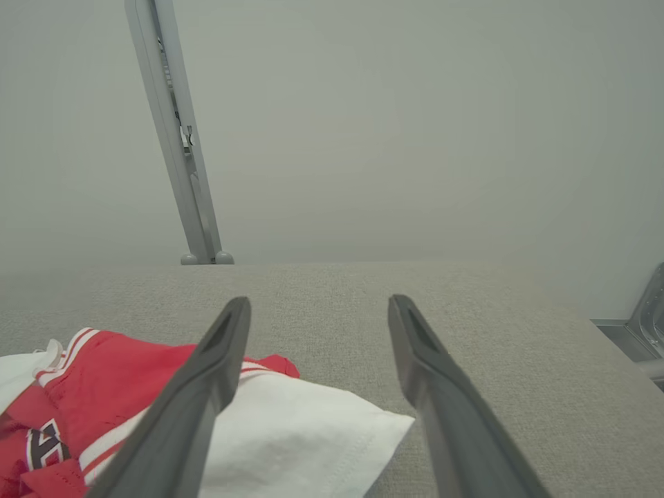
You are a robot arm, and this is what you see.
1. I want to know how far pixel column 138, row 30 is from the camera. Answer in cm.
Roughly 56.0 centimeters
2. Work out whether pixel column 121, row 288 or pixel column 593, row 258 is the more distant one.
Pixel column 593, row 258
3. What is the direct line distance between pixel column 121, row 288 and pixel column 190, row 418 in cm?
Roughly 39.8 centimeters
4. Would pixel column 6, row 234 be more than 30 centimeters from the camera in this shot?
Yes
